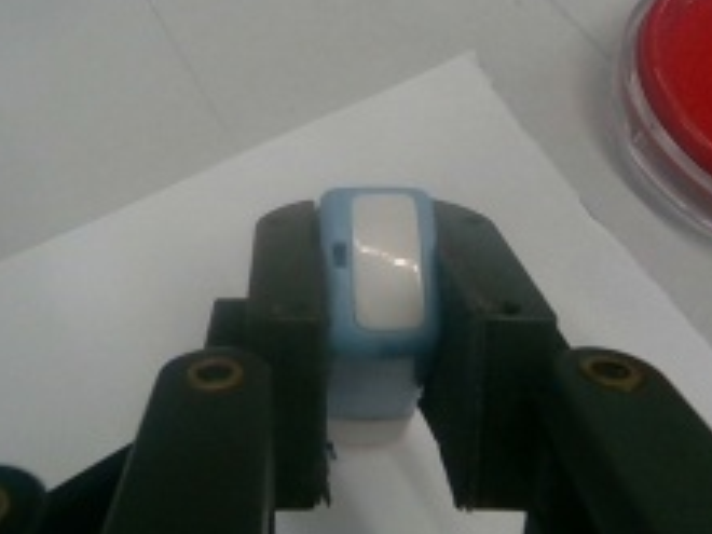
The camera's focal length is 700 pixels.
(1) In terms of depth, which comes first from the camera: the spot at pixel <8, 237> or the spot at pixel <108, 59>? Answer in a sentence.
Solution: The spot at pixel <8, 237> sits closer.
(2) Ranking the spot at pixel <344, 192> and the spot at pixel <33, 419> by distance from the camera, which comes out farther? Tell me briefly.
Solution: The spot at pixel <33, 419>, I'd say.
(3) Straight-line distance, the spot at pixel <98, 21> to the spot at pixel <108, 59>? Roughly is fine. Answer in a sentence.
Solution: I'd say 14 millimetres.
